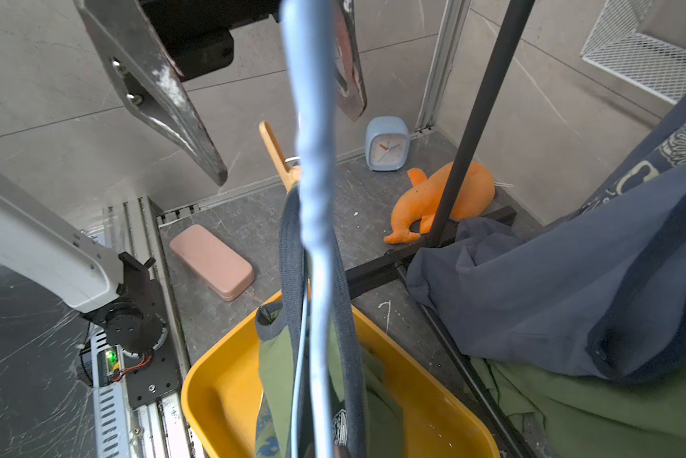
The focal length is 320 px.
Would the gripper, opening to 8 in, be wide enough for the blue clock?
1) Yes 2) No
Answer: 1) Yes
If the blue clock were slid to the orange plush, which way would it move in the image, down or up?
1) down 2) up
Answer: 1) down
